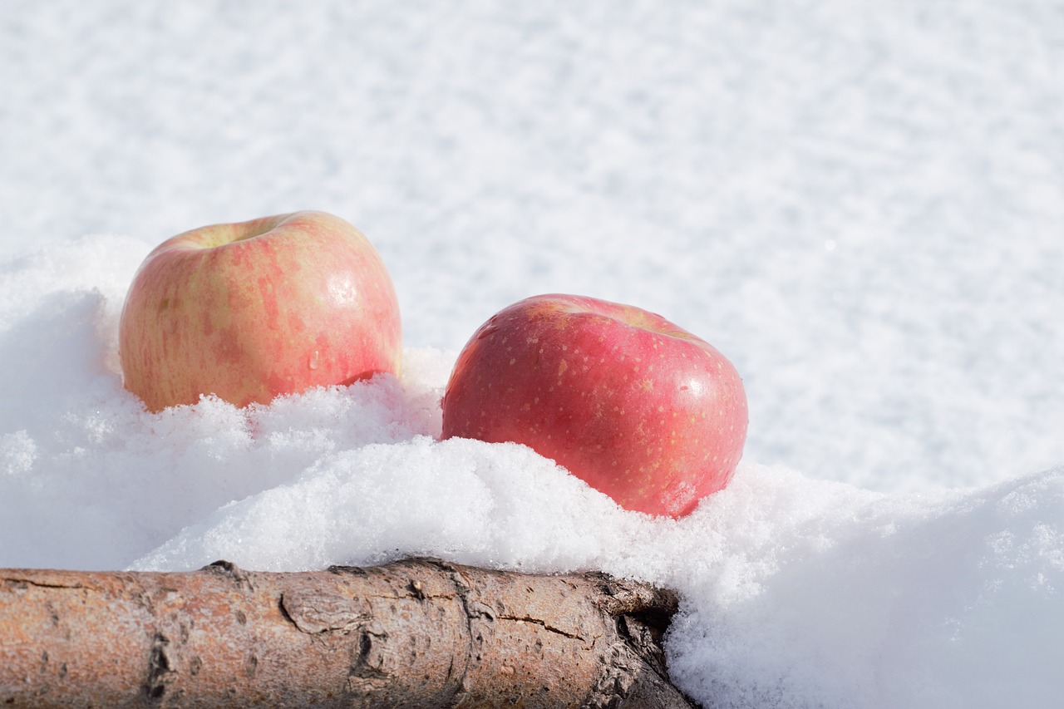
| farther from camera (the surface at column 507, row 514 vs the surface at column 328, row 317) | The surface at column 328, row 317 |
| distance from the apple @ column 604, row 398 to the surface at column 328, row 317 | 10 centimetres |
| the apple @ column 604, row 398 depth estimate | 40 centimetres |
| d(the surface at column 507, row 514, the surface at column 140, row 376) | 15 centimetres |
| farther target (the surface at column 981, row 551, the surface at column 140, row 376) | The surface at column 140, row 376 |
